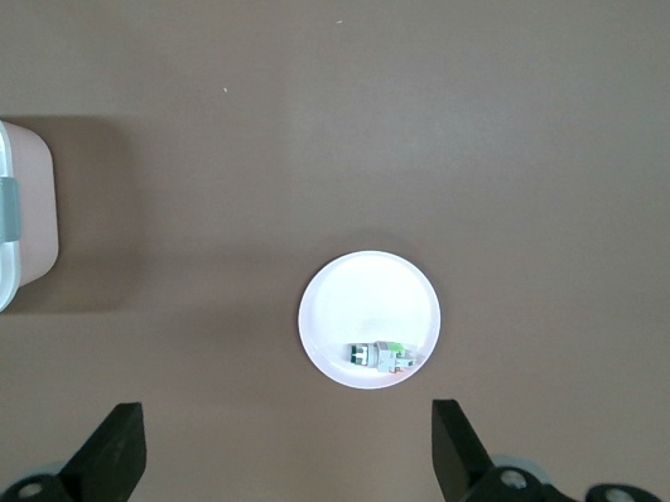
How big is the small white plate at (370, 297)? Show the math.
Real size ≈ 18.3 cm
Edges: (299, 320), (439, 320)
Apparent size = 439 - 299 = 140 px
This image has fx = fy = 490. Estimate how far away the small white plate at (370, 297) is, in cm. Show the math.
Depth = focal length × real size / apparent size = 490 × 18.3 / 140 = 64.0 cm
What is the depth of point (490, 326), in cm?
65.0
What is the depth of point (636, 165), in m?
0.63
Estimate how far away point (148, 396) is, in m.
0.66
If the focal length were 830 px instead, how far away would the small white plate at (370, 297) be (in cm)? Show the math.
Depth = focal length × real size / apparent size = 830 × 18.3 / 140 = 108.5 cm
